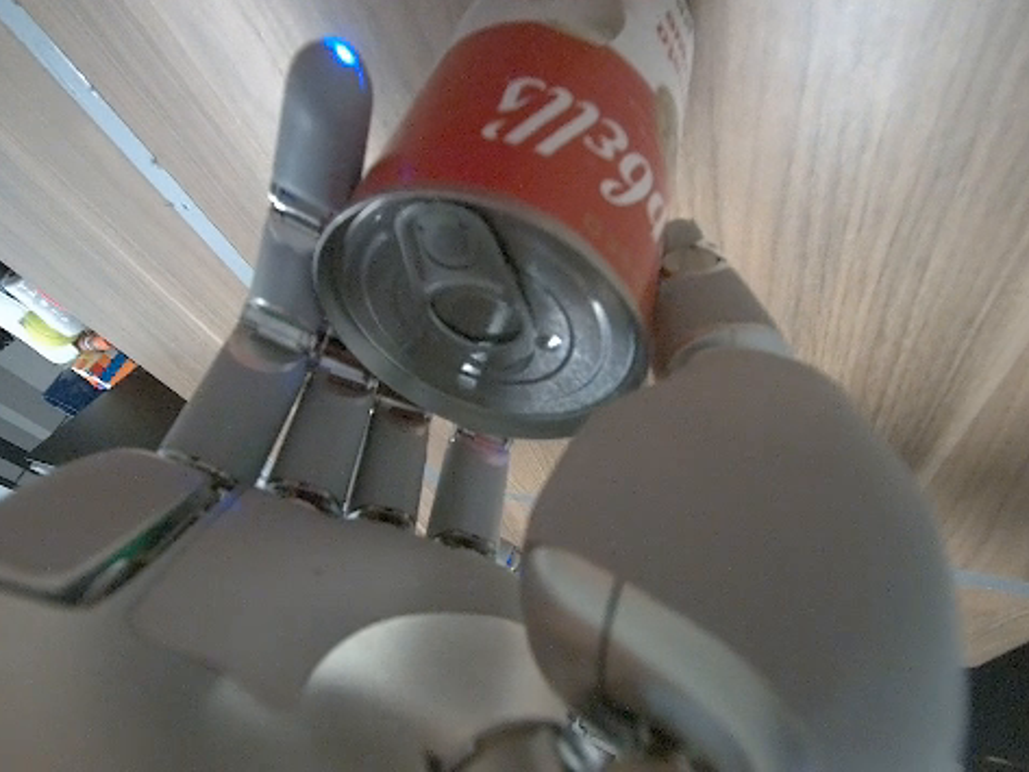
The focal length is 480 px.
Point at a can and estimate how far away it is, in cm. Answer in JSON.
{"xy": [488, 253], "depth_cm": 8.1}
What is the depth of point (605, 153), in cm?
8.0
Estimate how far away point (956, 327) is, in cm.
17.4
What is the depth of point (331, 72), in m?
0.083
